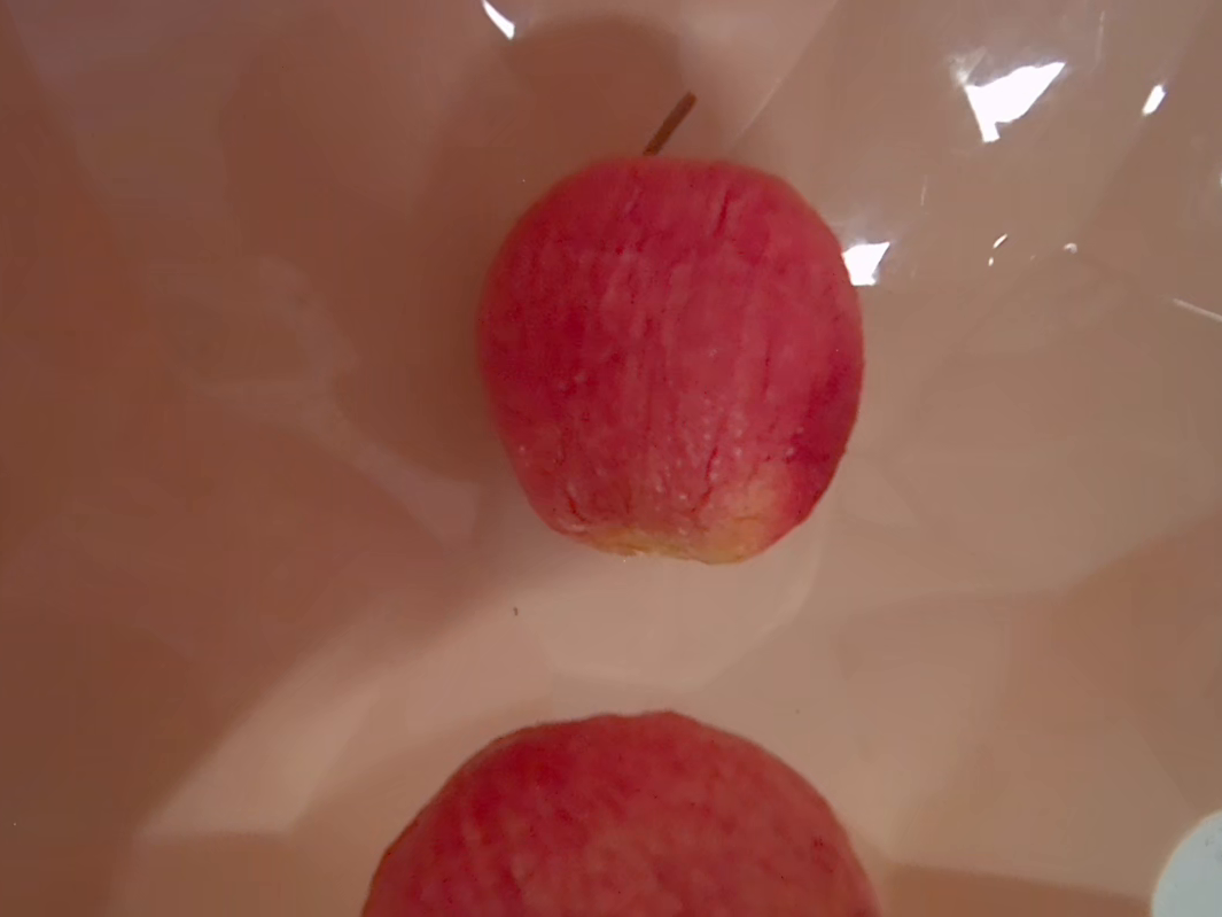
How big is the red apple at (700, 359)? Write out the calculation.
Physical size ~ 5.5 cm
Edges: (479, 340), (861, 374)
Size in the image = sqrt((861 - 479)**2 + (374 - 340)**2) = 384 px
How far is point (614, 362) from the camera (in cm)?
9.9
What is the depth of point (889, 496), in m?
0.17
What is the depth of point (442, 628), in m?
0.14
